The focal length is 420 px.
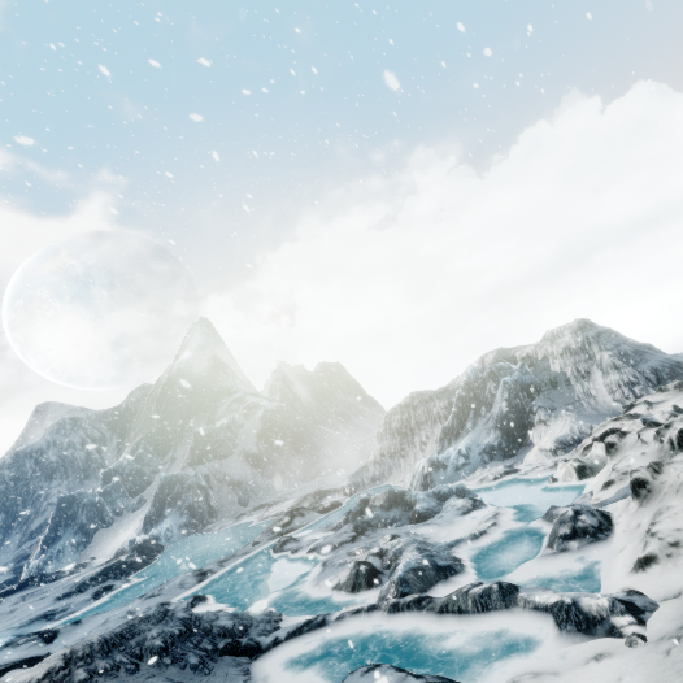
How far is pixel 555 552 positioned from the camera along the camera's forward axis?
8934mm

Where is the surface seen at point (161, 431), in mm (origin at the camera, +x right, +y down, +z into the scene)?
(-27314, 13724, 63211)

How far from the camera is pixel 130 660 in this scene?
8.23 metres

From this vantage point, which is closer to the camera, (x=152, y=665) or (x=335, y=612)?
(x=152, y=665)

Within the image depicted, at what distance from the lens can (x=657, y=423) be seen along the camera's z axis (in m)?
12.5

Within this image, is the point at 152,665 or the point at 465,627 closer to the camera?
the point at 465,627

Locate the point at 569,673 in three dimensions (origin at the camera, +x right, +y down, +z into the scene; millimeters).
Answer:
(2765, 4039, 5386)

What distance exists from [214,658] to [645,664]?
7430 mm

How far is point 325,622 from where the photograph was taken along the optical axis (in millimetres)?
9254

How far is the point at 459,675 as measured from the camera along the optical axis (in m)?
6.58

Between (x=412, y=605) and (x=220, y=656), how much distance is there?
398cm

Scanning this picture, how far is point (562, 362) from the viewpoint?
78.4 ft

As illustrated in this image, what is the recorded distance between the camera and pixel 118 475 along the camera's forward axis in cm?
5495

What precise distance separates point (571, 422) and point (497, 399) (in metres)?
4.76

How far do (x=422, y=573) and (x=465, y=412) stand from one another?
17231mm

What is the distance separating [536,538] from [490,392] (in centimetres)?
1549

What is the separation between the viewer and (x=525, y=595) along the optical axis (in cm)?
742

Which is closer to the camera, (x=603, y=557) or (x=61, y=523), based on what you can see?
(x=603, y=557)

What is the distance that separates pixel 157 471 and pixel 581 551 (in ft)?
192

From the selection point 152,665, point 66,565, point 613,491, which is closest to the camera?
point 152,665

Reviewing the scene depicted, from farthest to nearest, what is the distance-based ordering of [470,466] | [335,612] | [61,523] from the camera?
1. [61,523]
2. [470,466]
3. [335,612]

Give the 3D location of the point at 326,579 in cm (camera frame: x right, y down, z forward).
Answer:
(-44, 667, 1206)

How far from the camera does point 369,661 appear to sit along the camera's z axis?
788cm
